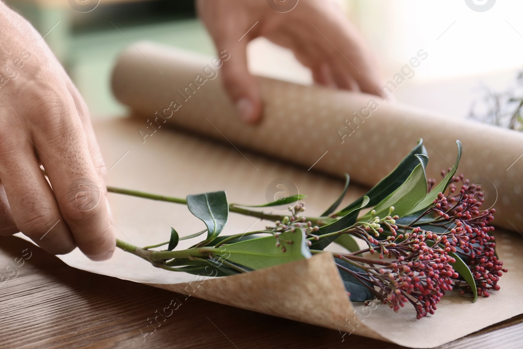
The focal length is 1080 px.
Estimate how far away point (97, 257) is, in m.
0.678
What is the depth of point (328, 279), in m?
0.573
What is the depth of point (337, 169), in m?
0.854
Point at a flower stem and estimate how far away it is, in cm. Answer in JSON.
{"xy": [230, 206], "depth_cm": 75.1}
